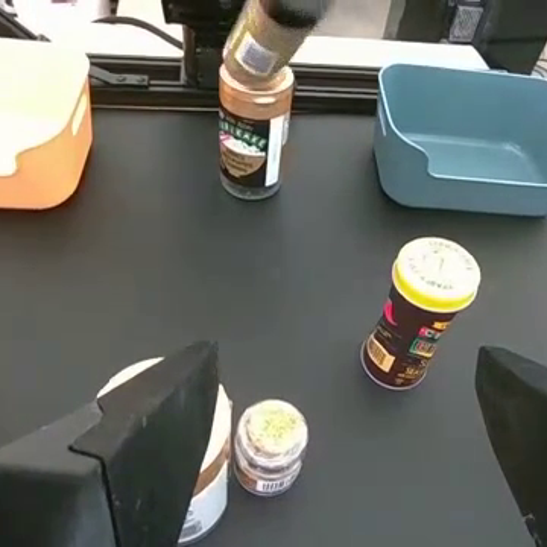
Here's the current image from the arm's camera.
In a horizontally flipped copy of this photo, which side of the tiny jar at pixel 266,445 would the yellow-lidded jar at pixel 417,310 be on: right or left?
Left.

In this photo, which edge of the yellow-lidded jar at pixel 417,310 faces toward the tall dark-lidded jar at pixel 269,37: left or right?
Left.

